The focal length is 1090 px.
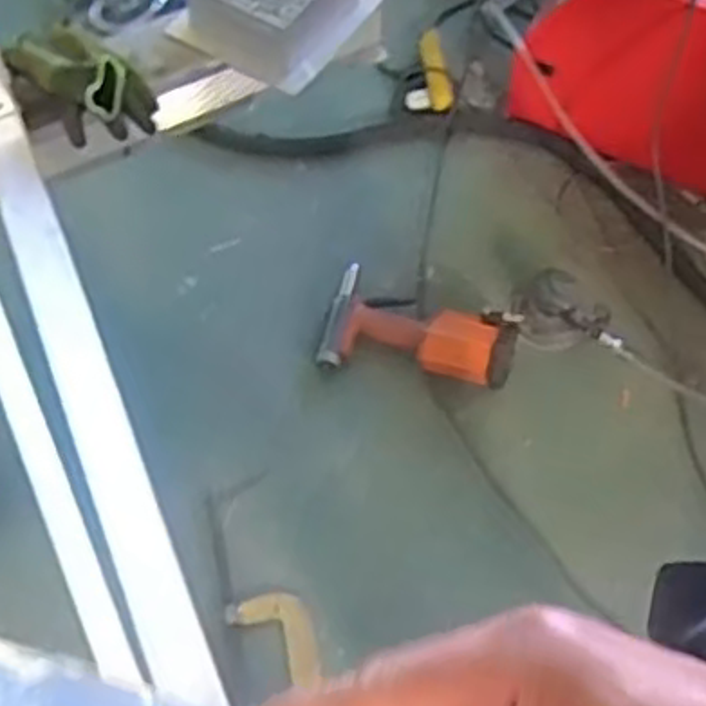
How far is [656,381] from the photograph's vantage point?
1.49 m

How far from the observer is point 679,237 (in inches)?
59.96

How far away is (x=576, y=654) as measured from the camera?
293mm

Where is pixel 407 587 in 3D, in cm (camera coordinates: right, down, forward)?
(7.2, 30.7, 143.2)

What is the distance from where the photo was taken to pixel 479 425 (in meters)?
1.48

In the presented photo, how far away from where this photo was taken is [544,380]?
1.51 metres

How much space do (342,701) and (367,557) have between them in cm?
115.2

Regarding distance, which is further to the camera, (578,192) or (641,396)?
(578,192)

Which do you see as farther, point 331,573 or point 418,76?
point 418,76

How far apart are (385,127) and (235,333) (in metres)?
0.42

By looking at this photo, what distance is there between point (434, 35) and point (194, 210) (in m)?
0.51

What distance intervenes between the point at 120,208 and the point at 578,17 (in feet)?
2.36

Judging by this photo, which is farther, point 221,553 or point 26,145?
point 221,553

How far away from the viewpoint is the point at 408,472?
146.4cm

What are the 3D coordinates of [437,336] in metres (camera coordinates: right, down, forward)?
(0.118, -0.023, 1.503)

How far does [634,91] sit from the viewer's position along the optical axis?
1724 mm

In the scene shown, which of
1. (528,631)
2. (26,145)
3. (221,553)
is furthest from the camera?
(221,553)

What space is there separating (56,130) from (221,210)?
1.370 ft

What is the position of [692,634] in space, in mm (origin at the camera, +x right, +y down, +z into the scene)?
(115, 95, 366)

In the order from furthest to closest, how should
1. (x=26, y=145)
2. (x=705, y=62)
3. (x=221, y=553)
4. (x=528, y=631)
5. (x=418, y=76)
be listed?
(x=418, y=76), (x=705, y=62), (x=221, y=553), (x=26, y=145), (x=528, y=631)

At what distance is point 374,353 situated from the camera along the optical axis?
151.9cm

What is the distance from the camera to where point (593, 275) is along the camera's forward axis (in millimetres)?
1588

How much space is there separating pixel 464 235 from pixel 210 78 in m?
0.57
